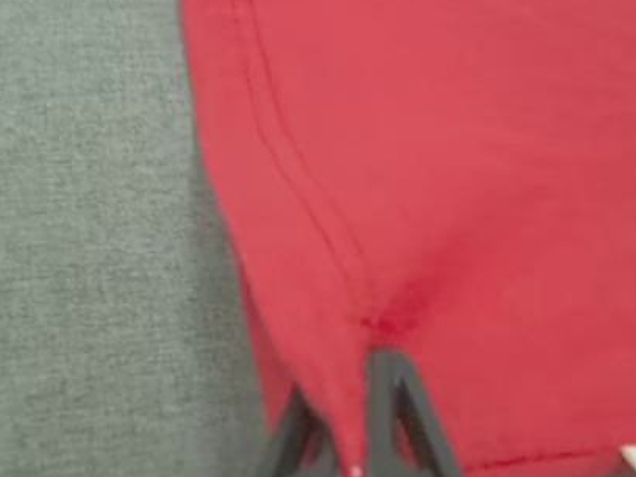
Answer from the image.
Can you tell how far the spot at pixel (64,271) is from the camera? The depth is 14.0 centimeters.
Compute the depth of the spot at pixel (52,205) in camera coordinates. Somewhere near 14.8 centimeters.
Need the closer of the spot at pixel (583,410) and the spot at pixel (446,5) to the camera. Pretty sure it's the spot at pixel (583,410).
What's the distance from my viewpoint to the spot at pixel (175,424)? 12.5 centimeters or so.
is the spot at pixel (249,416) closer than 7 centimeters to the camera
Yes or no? No.
